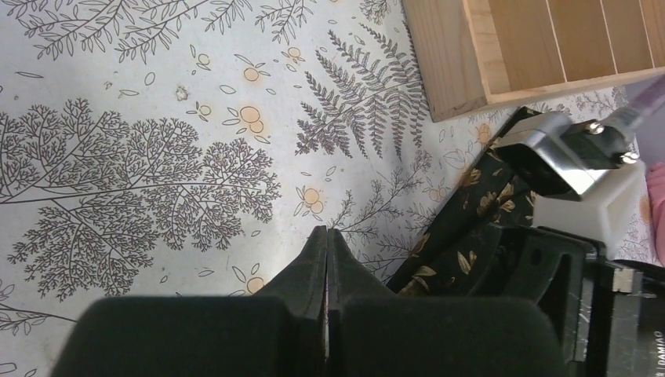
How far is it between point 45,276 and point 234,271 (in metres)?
0.080

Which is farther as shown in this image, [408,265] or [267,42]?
[408,265]

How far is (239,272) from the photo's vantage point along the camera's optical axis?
18.1cm

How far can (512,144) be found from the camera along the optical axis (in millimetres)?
164

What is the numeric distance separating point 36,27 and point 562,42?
0.450 meters

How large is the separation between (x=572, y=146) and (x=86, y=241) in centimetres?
22.2

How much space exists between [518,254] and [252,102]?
16.9 centimetres

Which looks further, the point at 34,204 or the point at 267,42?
the point at 267,42

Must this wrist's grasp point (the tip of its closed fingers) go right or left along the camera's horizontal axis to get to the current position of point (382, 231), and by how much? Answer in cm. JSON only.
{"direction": "right", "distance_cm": 3.5}

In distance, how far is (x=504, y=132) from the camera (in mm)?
312

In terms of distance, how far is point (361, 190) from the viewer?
226mm

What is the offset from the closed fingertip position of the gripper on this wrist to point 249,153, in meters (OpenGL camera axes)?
(-0.045, 0.040, -0.041)

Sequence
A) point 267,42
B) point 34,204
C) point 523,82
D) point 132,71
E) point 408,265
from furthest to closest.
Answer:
point 523,82, point 408,265, point 267,42, point 132,71, point 34,204

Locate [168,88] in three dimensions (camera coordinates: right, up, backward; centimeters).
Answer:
(-8.5, 5.3, -17.2)

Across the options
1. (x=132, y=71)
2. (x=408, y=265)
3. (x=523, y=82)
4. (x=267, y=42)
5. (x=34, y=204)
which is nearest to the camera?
(x=34, y=204)

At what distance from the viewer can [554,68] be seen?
28.5 cm

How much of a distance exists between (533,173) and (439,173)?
102 mm

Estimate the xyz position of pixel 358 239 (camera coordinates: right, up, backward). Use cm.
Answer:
(1.6, -3.1, -22.2)

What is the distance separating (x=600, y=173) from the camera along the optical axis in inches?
6.08

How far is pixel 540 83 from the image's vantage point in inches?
11.68

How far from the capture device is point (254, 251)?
7.33 inches

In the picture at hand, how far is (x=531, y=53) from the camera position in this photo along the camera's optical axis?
0.297m

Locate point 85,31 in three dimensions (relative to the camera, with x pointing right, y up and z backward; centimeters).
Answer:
(-11.6, 7.5, -15.6)

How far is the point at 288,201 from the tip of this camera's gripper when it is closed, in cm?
5.7

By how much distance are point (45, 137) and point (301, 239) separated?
0.428 feet

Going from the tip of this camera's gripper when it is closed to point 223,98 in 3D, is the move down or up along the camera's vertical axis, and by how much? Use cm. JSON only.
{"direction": "up", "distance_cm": 7.0}

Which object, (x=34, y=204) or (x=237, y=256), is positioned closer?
(x=34, y=204)
